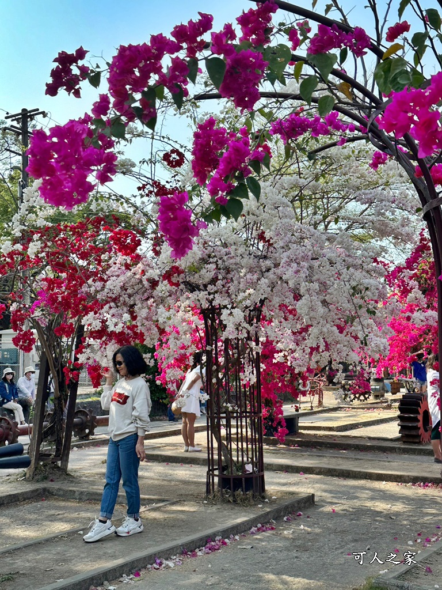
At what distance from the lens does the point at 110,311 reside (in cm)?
702

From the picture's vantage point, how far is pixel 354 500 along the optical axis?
7840 millimetres

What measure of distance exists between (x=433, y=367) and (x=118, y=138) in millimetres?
5870

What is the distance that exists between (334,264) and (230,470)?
254 cm

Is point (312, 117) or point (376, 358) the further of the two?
point (376, 358)

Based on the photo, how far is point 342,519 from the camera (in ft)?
22.6

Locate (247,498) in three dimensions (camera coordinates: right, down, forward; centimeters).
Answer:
(28, 219, 708)

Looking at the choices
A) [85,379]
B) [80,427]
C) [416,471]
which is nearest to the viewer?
[416,471]

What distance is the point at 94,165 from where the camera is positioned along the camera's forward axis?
3330 mm

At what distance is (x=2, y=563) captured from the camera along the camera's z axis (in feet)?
17.6

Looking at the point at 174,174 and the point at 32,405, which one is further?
the point at 32,405

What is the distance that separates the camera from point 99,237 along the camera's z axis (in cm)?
834

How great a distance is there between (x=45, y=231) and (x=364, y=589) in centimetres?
574

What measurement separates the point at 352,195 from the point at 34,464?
5.43 metres

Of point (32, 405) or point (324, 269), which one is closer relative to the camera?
point (324, 269)

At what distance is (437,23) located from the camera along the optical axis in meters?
4.23

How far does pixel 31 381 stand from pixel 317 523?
10.6 m

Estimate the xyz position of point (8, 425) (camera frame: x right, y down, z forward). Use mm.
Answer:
(-3734, 2295, 11555)

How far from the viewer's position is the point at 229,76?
3736 mm

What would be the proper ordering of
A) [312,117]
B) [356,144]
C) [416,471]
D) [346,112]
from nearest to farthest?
[346,112]
[312,117]
[416,471]
[356,144]

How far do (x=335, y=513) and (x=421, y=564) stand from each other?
7.40 ft

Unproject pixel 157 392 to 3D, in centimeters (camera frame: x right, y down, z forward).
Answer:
(-186, 286, 1933)

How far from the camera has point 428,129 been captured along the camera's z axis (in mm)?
2670
